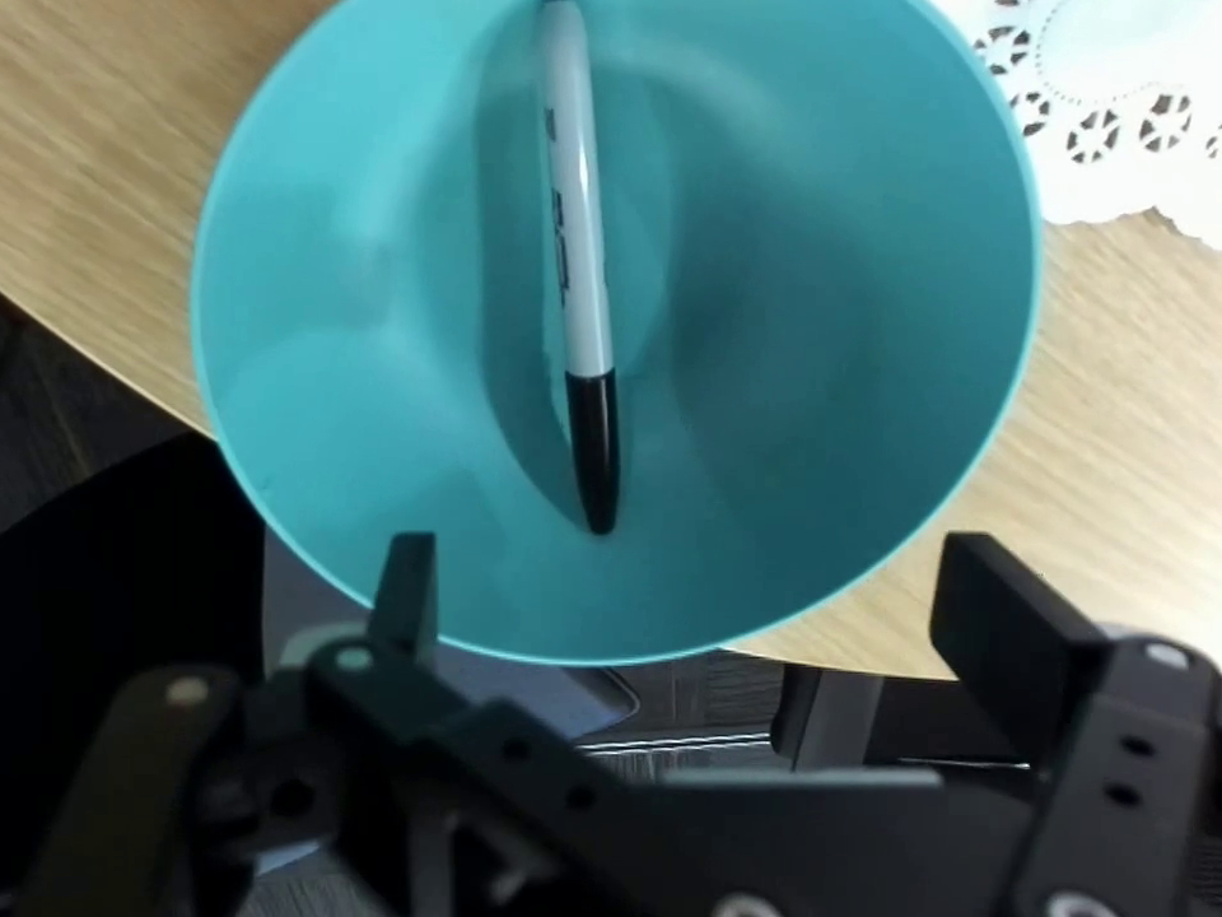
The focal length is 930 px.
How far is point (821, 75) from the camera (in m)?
0.182
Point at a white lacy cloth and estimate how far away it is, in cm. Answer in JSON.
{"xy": [1158, 87], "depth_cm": 21.2}
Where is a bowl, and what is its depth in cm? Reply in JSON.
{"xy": [820, 201], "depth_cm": 20.2}
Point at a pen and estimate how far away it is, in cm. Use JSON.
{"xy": [565, 61], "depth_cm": 19.1}
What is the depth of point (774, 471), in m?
0.221
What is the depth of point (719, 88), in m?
0.203
